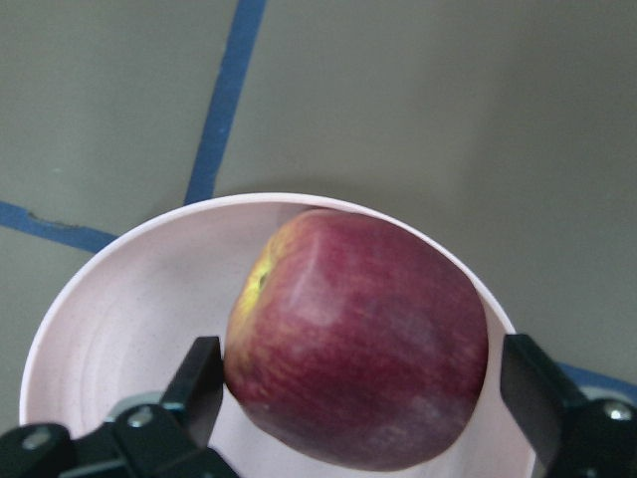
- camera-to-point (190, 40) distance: 0.17 m
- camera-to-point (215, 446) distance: 0.20 m
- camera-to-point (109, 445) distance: 0.09 m
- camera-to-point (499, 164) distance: 0.18 m
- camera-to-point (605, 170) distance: 0.18 m
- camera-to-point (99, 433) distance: 0.10 m
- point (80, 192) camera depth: 0.18 m
